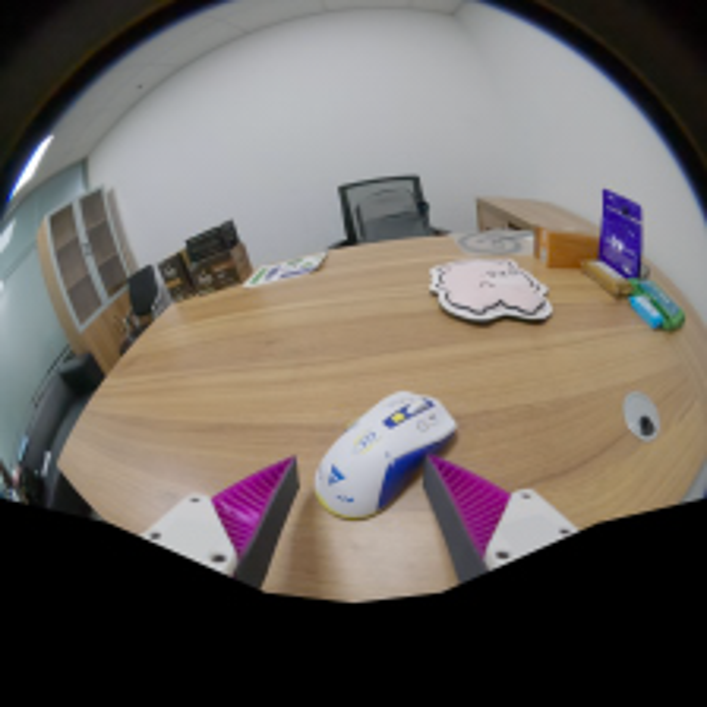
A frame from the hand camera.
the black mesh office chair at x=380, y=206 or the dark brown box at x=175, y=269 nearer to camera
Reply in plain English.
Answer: The dark brown box, I think.
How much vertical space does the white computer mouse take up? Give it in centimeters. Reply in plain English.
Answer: It's 4.3 centimetres tall.
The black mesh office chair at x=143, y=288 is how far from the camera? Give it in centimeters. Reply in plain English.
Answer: Somewhere near 196.9 centimetres.
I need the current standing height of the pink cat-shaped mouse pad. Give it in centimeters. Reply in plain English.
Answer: It's 1.5 centimetres tall.
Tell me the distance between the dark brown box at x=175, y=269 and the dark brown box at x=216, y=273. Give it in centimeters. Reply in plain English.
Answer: Estimated: 16.4 centimetres.
